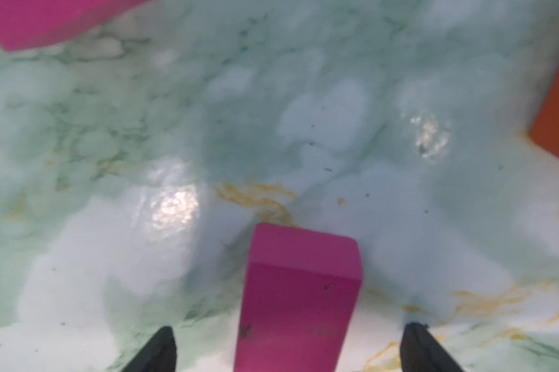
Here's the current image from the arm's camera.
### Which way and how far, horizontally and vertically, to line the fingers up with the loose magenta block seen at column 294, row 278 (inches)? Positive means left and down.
[-0.1, -1.1]

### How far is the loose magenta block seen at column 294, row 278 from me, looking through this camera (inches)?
3.1

